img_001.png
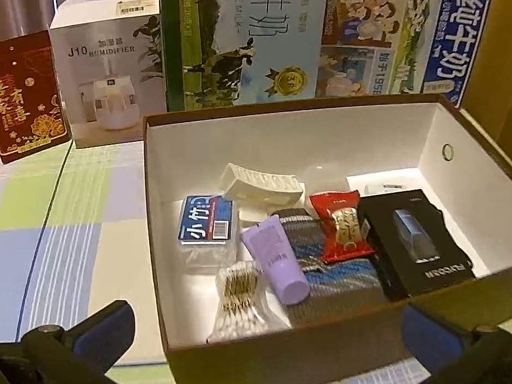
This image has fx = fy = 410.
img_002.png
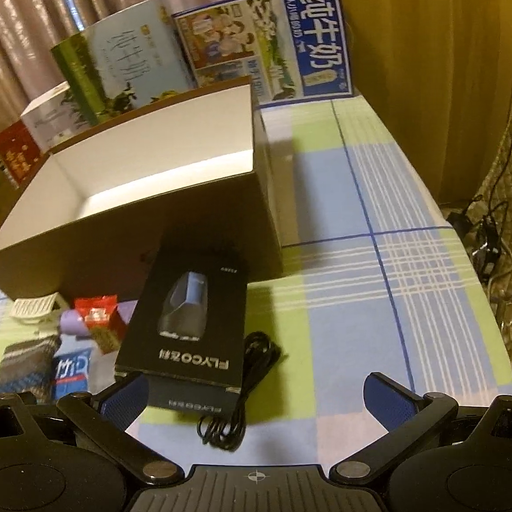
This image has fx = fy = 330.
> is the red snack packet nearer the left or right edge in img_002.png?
left
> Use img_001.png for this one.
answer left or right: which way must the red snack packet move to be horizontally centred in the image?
left
